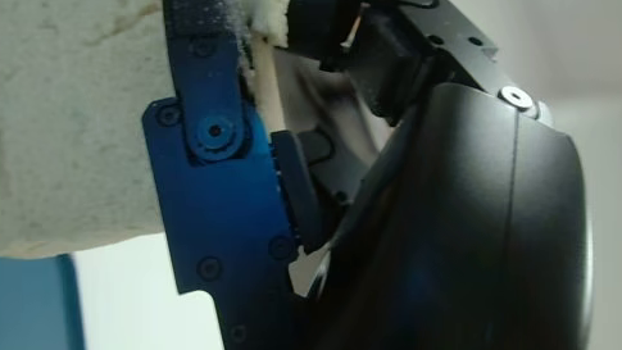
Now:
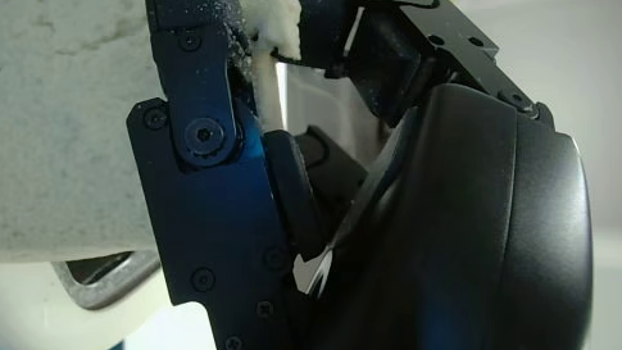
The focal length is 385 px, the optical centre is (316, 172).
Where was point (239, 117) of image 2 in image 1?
on the gripper
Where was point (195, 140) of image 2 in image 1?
moved
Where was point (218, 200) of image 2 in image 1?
moved
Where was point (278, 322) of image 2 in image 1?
on the gripper
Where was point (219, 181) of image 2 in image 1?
moved
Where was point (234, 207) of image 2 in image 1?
moved
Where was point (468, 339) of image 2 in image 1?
on the gripper
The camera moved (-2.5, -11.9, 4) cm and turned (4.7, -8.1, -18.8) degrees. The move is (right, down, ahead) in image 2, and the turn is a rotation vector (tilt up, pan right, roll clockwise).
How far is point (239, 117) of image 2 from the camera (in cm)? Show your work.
Same point in image 1: it moves with the camera, so can't triangulate
Estimated depth ≈ 7.2 cm
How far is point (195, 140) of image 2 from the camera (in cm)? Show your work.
Same point in image 1: it moved, so can't triangulate
Estimated depth ≈ 6.9 cm
